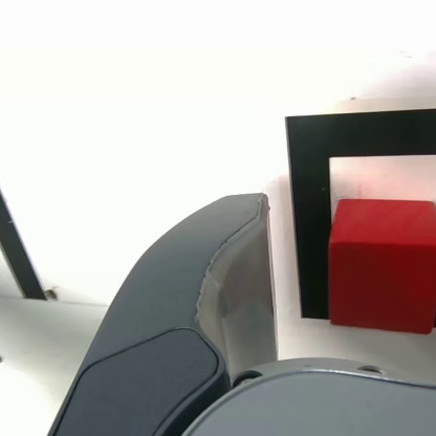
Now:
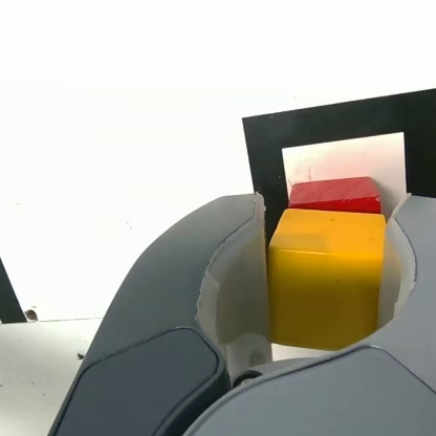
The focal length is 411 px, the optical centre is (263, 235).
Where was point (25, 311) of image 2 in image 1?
[46, 291]
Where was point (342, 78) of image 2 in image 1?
[417, 79]
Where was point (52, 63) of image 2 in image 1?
[68, 32]
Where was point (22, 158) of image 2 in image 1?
[38, 138]
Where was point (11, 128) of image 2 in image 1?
[25, 103]
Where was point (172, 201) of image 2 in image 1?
[198, 202]
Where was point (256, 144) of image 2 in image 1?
[299, 148]
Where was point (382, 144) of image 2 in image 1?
out of view
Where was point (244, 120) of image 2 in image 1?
[288, 119]
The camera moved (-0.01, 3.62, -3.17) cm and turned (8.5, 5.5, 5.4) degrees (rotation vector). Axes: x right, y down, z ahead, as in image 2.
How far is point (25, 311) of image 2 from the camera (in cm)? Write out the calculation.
Same point in image 1: (46, 291)
Lens distortion: small
Without the rotation = (46, 291) rotated by (-8.5, -5.5, -5.4) degrees = (-7, 385)
Parallax in y = 385 − 311 = 74 px
Pixels from centre = 385 − 235 = 150 px
Depth = (focal length × move down − pixels from centre × move ahead) / parallax = (411 × 3.62 − 150 × (-3.17)) / 74 = (1487.82 − (-475.5)) / 74 = 1963.32 / 74 = 26.5 cm
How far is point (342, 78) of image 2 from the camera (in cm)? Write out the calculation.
Same point in image 1: (417, 79)
Lens distortion: small
Without the rotation = (417, 79) rotated by (-8.5, -5.5, -5.4) degrees = (356, 138)
Parallax in y = 138 − 78 = 60 px
Pixels from centre = 138 − 235 = -97 px
Depth = (focal length × move down − pixels from centre × move ahead) / parallax = (411 × 3.62 − (-97) × (-3.17)) / 60 = (1487.82 − 307.49) / 60 = 1180.33 / 60 = 19.7 cm
